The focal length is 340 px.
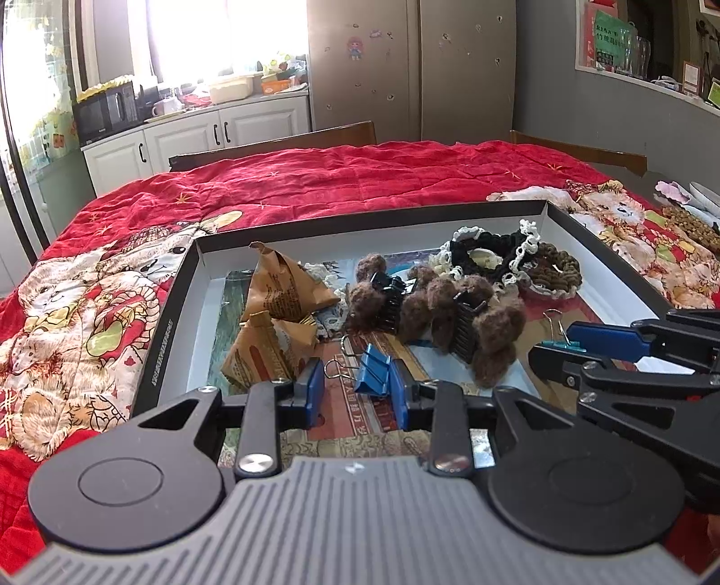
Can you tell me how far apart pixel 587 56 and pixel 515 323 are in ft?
4.396

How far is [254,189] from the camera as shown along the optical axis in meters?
0.413

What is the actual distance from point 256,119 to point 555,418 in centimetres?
175.0

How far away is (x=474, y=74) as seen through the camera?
116.6cm

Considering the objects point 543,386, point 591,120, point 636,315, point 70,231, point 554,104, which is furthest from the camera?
point 554,104

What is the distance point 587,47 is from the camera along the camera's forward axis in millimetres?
776

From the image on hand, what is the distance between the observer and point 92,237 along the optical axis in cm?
35.0

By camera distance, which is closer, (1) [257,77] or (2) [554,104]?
(2) [554,104]

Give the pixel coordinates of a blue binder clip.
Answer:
(372, 370)

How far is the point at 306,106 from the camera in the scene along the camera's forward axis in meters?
1.488

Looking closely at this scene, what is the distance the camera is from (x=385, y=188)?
392 mm

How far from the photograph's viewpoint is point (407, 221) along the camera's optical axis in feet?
0.865

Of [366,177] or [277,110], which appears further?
[277,110]

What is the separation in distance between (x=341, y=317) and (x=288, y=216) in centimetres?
18.3

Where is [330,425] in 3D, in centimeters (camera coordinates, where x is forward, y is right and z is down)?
(15.3, -1.3, 6.8)

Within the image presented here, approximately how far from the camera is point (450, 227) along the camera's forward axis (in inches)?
10.62

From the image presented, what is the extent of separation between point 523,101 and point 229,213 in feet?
4.916

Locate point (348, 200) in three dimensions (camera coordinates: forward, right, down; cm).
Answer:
(37.0, -0.9, -9.7)
